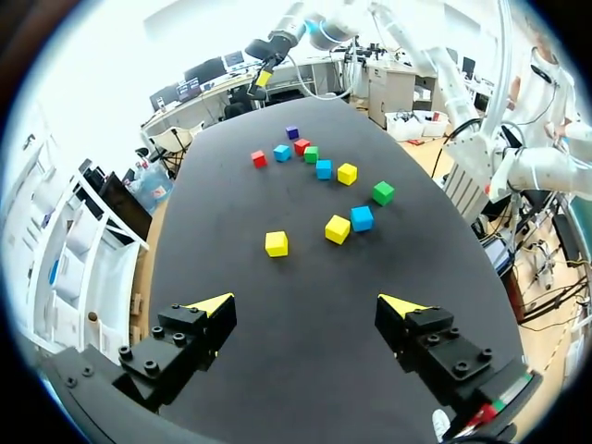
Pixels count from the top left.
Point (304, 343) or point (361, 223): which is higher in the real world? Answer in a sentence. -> It's point (361, 223).
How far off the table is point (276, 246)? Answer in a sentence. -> It's 2.9 centimeters up.
